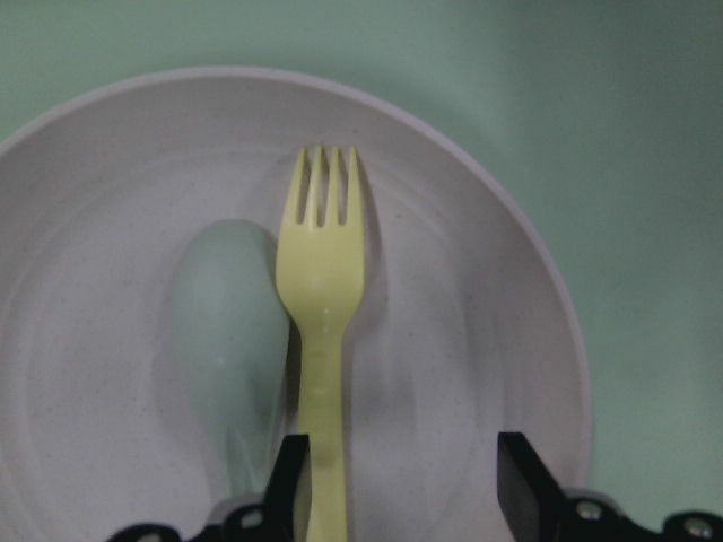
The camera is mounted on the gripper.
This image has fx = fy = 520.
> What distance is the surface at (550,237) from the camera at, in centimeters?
approximately 17.5 centimeters
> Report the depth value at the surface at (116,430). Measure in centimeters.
approximately 17.1 centimeters
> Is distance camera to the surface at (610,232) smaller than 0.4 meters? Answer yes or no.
yes
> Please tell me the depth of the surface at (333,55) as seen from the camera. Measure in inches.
approximately 6.5 inches
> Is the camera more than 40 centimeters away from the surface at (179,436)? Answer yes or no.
no
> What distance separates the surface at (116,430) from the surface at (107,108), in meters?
approximately 0.101 meters
